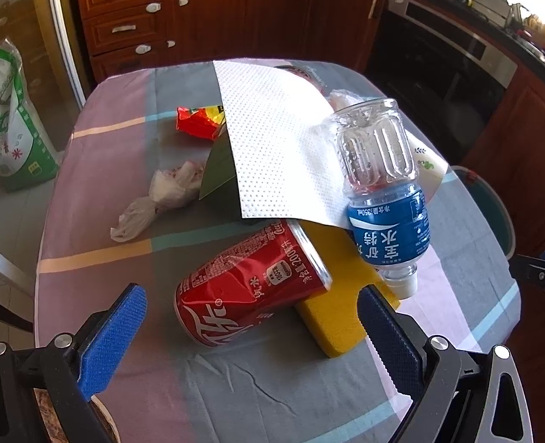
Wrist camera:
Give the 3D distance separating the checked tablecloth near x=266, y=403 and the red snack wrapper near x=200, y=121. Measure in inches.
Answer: approx 11.7 inches
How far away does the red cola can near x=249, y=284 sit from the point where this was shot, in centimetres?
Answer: Roughly 15.6 centimetres.
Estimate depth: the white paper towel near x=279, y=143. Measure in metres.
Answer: 0.165 metres, roughly.
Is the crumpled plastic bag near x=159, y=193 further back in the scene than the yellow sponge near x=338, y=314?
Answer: yes
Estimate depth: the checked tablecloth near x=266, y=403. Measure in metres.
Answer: Looks like 0.174 metres.
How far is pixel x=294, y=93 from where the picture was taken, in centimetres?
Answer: Somewhere near 19.8 centimetres.
